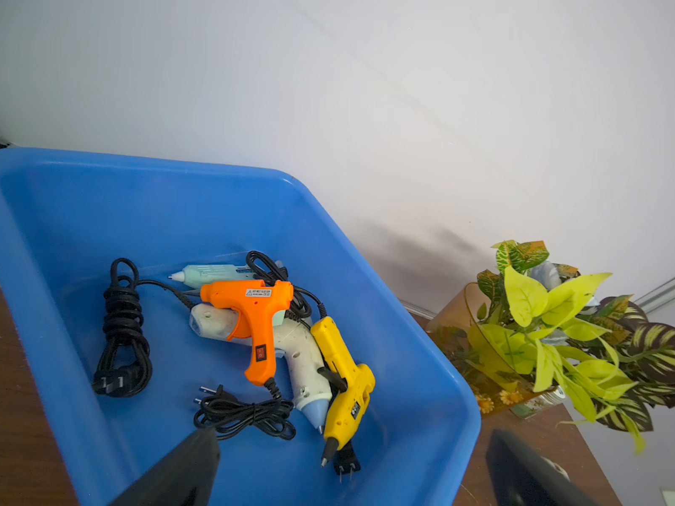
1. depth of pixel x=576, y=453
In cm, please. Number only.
55
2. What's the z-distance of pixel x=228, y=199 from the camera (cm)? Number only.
37
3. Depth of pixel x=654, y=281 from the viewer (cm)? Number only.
60
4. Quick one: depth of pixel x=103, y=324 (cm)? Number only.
27
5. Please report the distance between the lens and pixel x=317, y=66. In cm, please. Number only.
35
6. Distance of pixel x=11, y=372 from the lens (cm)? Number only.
23
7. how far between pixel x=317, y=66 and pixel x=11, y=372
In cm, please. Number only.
40
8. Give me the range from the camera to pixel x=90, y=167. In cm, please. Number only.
26
